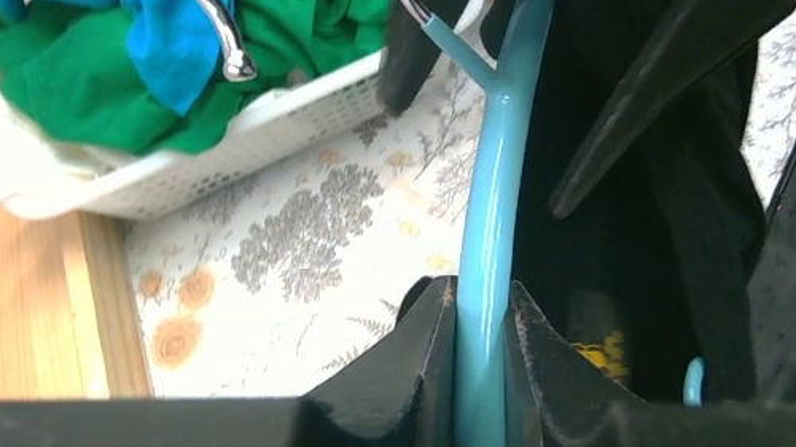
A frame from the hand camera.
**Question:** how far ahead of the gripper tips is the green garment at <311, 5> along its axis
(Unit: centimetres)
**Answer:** Approx. 27.4 centimetres

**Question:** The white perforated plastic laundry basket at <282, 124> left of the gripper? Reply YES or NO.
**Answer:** YES

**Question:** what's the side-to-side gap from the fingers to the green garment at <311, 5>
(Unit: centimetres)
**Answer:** 11.0 centimetres to the left

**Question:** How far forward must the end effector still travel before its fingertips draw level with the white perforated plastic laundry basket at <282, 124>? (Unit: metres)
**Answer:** Approx. 0.246 metres

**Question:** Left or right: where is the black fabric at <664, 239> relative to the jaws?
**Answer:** Right

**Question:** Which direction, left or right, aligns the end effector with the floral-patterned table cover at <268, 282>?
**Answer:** Left

